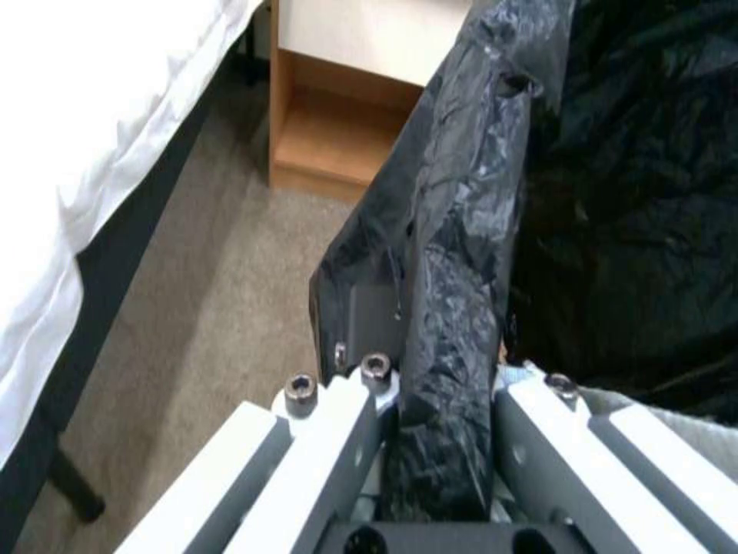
(1) what depth is pixel (141,460) at
Options: 1067 millimeters | 570 millimeters | 305 millimeters | 1998 millimeters
Solution: 570 millimeters
(2) Is the separation between pixel (88,221) and the camera under 100 millimeters?
Options: No | Yes
Solution: No
(3) Estimate the distance from the camera to pixel (157,156).
Options: 1547 millimeters | 789 millimeters | 206 millimeters | 403 millimeters
Solution: 403 millimeters
(4) What distance is pixel (97,528) from the camera at?
Options: 114 millimeters | 518 millimeters | 1106 millimeters | 243 millimeters
Solution: 518 millimeters
(5) Need depth of pixel (111,322) from the camera.
Options: 955 millimeters | 469 millimeters
Solution: 469 millimeters
(6) Camera distance of pixel (150,58)?
Options: 93 millimeters | 366 millimeters | 184 millimeters | 47 millimeters
Solution: 366 millimeters
